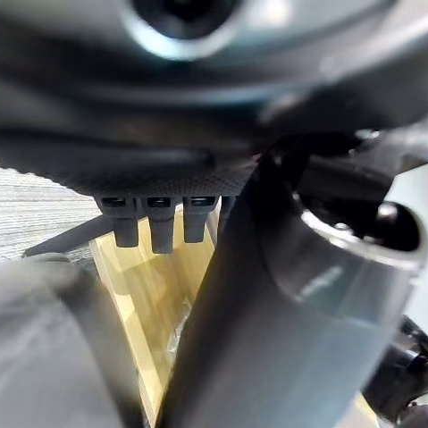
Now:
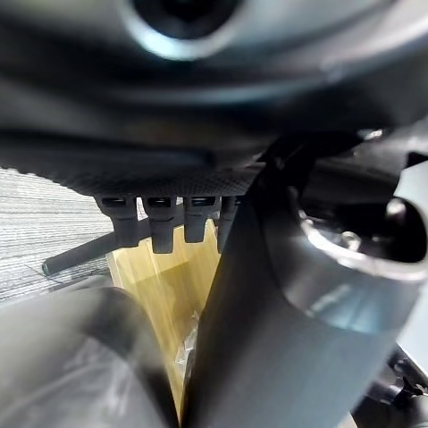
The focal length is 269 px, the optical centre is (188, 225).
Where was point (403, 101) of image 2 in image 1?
on the gripper
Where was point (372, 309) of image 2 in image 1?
moved
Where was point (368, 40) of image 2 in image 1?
on the gripper
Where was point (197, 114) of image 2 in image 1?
on the gripper
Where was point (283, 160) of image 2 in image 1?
on the gripper
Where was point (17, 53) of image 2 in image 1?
on the gripper
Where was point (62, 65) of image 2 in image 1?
on the gripper
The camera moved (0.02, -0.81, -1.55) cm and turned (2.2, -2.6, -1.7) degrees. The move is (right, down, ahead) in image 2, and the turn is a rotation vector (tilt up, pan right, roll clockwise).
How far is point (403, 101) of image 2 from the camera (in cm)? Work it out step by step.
Same point in image 1: it moves with the camera, so can't triangulate
Depth: about 4.9 cm
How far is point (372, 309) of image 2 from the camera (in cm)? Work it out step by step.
Same point in image 1: it moved, so can't triangulate
Depth: about 4.8 cm
